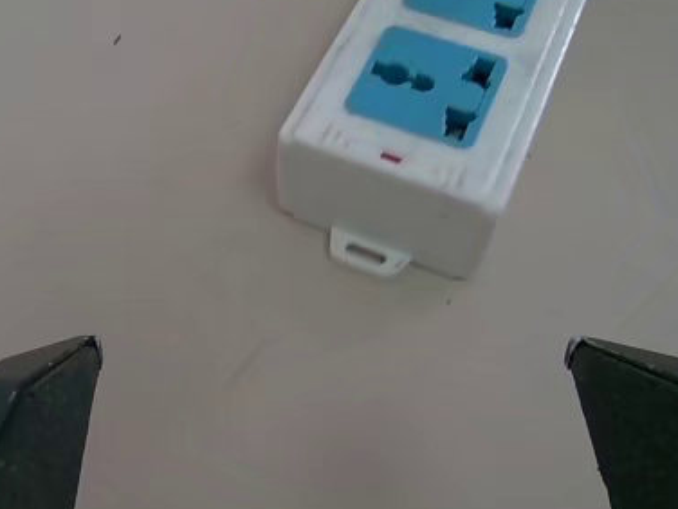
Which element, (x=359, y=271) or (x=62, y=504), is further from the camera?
(x=359, y=271)

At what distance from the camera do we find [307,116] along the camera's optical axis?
0.174m

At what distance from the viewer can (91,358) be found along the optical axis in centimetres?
9.5

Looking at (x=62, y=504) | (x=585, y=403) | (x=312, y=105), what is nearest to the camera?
(x=62, y=504)

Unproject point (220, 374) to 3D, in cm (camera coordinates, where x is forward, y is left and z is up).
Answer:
(16.7, 2.8, -2.9)

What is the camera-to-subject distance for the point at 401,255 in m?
0.186

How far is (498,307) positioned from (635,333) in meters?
0.033

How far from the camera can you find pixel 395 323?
7.14 inches

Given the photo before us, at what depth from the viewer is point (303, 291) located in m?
0.185

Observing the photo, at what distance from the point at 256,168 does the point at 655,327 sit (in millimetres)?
112

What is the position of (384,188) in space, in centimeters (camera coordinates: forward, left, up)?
(17.0, -1.0, 1.5)

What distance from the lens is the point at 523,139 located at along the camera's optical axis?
0.569 feet

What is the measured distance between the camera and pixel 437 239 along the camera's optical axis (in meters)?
0.178

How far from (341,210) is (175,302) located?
48 mm

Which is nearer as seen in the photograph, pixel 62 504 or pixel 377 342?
pixel 62 504

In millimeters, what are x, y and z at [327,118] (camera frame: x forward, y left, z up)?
(174, 3, 32)

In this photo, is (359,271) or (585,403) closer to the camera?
(585,403)

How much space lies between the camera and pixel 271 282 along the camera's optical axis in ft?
0.608

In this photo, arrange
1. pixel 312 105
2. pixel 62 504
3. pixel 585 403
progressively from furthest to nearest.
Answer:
1. pixel 312 105
2. pixel 585 403
3. pixel 62 504

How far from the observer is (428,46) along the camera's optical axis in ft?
0.612

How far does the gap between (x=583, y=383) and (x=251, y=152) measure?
0.130m

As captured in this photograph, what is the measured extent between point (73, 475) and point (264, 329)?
0.300 feet

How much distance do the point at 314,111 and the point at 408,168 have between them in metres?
0.027
